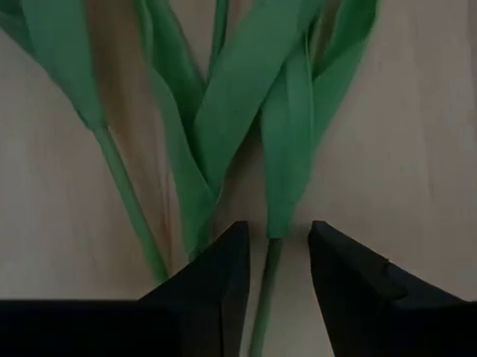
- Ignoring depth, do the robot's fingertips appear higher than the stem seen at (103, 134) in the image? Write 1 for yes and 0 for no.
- 0
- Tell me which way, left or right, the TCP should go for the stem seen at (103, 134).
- Left
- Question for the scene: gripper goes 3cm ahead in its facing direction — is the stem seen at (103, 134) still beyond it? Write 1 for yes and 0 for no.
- 0
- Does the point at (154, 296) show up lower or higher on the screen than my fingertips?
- Lower
